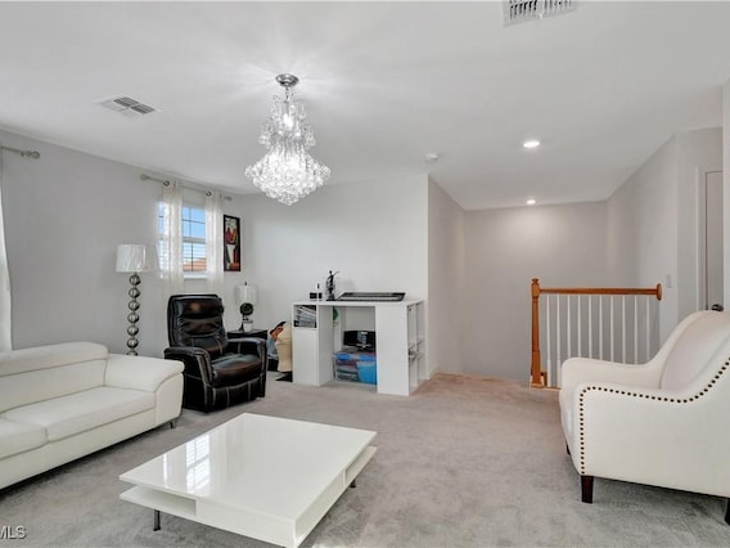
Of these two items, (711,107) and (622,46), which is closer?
(622,46)

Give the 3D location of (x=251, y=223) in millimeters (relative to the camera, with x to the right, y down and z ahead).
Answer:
(-1636, -726, 5618)

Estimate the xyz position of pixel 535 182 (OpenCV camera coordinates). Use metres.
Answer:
(2.12, -1.15, 5.07)

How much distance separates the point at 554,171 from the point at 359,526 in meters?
4.20

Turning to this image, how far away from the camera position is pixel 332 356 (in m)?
4.80

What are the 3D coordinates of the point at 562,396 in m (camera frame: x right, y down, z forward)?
(1.29, 0.81, 2.67)

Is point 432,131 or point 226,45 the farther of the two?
point 432,131

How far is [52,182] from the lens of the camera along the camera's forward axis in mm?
3375

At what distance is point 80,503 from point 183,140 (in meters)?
2.73

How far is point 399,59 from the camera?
7.11 feet

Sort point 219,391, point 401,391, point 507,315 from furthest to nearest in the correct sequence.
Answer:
point 507,315, point 401,391, point 219,391

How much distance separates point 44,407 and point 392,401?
2.78 metres

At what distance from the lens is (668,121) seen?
316 cm

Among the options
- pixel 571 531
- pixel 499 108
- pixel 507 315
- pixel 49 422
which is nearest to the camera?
pixel 571 531

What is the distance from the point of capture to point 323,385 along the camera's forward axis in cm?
453

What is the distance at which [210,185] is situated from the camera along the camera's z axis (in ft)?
16.6

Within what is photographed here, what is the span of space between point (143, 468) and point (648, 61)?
3371 millimetres

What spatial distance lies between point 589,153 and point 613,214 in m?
2.42

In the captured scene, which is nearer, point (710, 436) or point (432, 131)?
point (710, 436)

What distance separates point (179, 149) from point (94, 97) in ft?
3.58

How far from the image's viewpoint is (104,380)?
10.2ft

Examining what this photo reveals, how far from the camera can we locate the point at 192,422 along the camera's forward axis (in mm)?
3260

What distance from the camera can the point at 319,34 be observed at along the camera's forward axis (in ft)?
6.30
